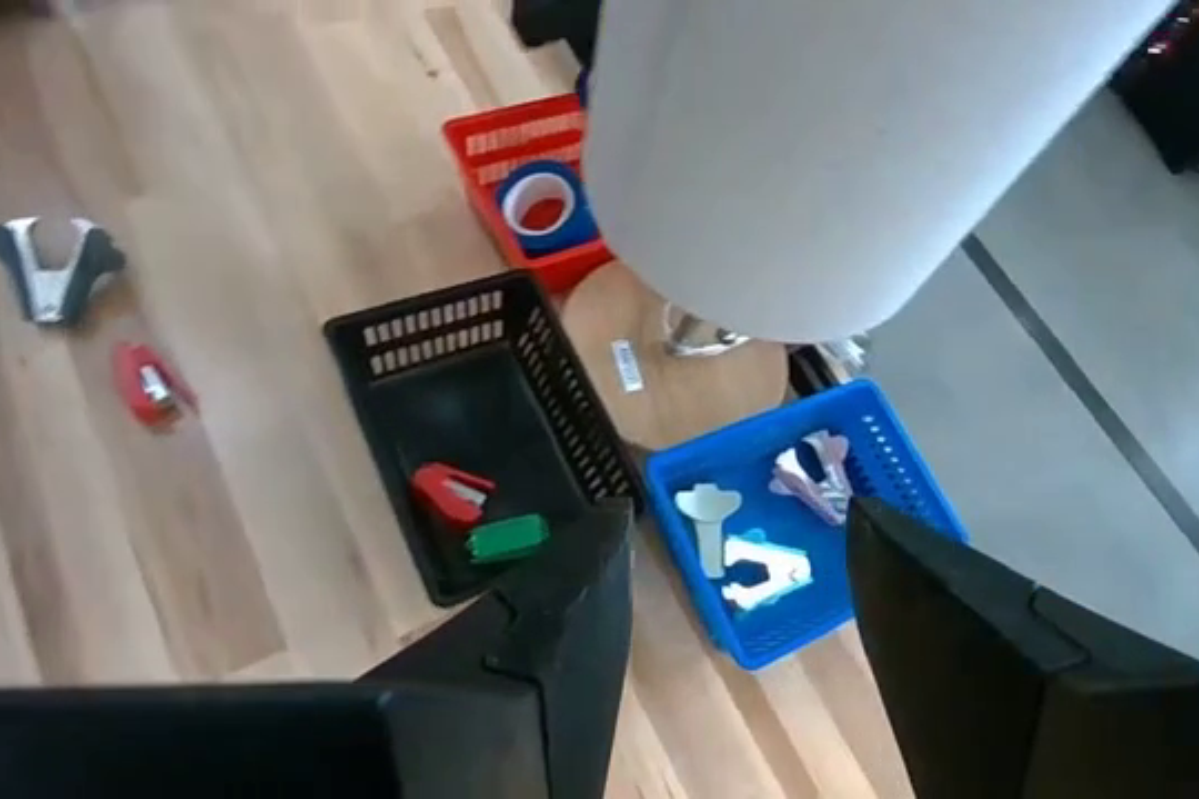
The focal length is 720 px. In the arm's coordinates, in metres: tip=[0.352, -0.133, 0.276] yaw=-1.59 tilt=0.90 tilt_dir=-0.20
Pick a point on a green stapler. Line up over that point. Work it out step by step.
Green stapler: pixel (509, 538)
Going straight down, the gripper lands at: (572, 721)
Gap right in the image ≈ -0.041 m
Gap up in the image ≈ 0.081 m
Image right, in the arm's axes = (cos(yaw), sin(yaw)) = (cos(-1.59), sin(-1.59)) = (-0.019, -1.000)
Image up, in the arm's axes = (-sin(yaw), cos(yaw)) = (1.000, -0.019)
Move = gap right × image right + gap up × image up = -0.041 × (-0.019, -1.000) + 0.081 × (1.000, -0.019) = (0.082, 0.039) m
New position = tip + move = (0.352, -0.133) + (0.082, 0.039) = (0.434, -0.094) m
Distance to move = √(0.082² + 0.039²) = 0.091 m
Already lined up (within 0.02 m)? 0.091 ≥ 0.02, so no
